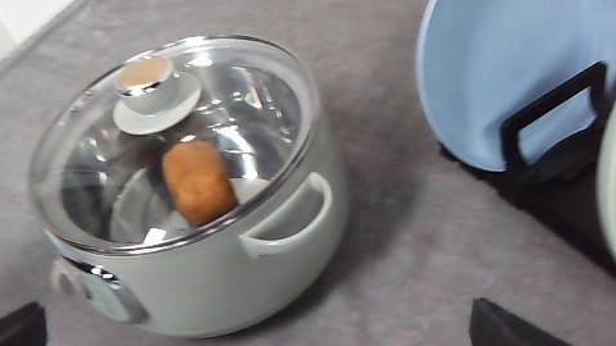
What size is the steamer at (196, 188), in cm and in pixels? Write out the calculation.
Real size ≈ 22.3 cm
Edges: (51, 237), (335, 143)
Size in the image = √((335 - 51)² + (237 - 143)²) = 299 px
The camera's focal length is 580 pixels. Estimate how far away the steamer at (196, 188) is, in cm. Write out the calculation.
Distance from the camera = focal length · real size / size in the image = 580 · 22.3 / 299 = 43.3 cm
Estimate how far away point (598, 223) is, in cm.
44.4
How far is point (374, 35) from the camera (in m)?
0.70
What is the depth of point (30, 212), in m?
0.65
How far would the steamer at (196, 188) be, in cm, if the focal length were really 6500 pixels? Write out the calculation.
Distance from the camera = focal length · real size / size in the image = 6500 · 22.3 / 299 = 484.8 cm
